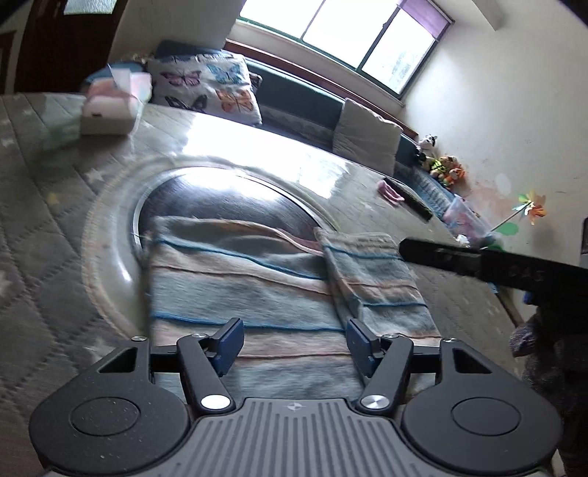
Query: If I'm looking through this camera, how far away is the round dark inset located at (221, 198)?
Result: 11.9in
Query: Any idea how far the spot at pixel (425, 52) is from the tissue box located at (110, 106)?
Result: 133.6in
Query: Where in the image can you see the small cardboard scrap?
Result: I can't spot any small cardboard scrap.
